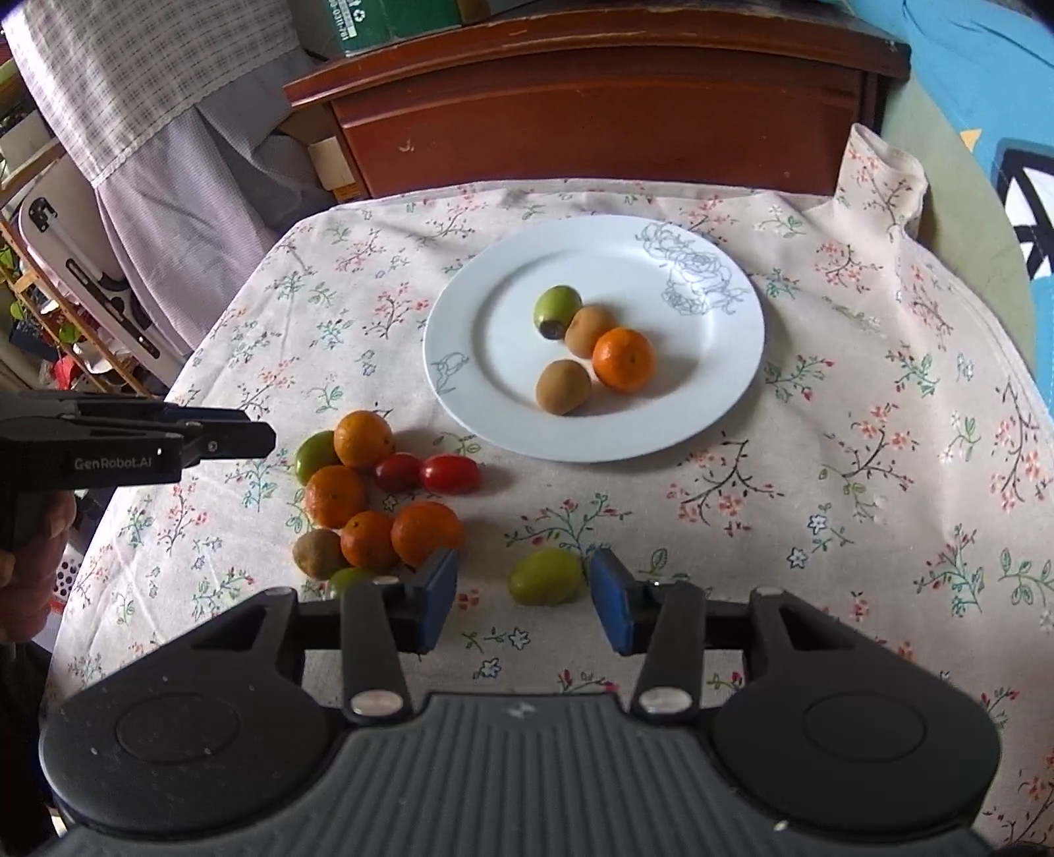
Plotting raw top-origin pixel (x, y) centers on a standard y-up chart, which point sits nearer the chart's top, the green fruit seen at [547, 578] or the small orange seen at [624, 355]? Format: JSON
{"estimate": "the green fruit"}
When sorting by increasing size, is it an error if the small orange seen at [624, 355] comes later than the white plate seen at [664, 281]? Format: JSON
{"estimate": "yes"}
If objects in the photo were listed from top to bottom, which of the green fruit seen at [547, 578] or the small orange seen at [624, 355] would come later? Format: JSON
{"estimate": "the green fruit"}
